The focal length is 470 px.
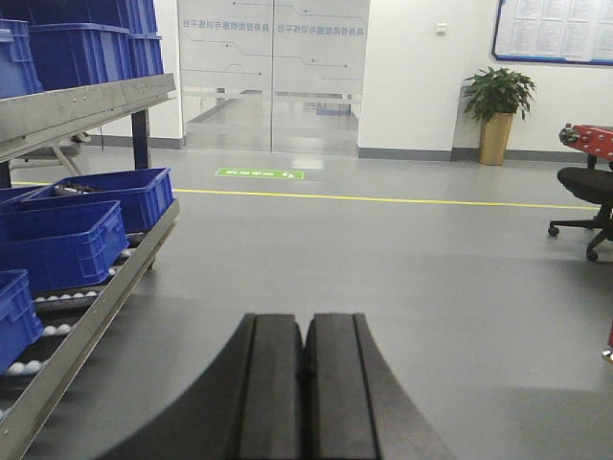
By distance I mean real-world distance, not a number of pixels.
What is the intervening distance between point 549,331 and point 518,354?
0.251 m

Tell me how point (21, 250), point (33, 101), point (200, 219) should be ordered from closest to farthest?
point (33, 101)
point (21, 250)
point (200, 219)

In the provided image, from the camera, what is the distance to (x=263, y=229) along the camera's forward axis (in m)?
2.770

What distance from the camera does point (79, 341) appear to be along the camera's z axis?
3.688 ft

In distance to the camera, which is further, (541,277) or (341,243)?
(341,243)

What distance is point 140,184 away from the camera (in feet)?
6.549

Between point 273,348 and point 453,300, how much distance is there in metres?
2.101

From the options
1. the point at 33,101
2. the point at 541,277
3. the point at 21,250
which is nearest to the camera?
the point at 33,101

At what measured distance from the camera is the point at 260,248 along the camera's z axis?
8.205 ft

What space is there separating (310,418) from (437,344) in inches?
70.16

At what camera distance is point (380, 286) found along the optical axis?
7.036ft

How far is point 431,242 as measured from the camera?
105.24 inches

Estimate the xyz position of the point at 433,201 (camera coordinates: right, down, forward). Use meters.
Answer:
(0.990, -0.052, 3.441)

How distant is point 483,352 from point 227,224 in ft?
5.302

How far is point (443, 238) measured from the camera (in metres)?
2.747

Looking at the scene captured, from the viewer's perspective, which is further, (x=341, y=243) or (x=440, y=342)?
(x=341, y=243)

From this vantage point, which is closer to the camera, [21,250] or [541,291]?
[21,250]

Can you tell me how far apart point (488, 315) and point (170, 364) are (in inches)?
49.63

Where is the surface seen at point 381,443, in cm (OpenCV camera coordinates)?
(1.3, 3.7, 7.5)

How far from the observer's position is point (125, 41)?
1.445m

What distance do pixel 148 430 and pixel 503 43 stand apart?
5.325m

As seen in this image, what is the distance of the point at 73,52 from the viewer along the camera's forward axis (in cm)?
115.8

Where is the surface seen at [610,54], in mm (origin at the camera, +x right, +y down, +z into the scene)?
(3116, -1545, 4703)
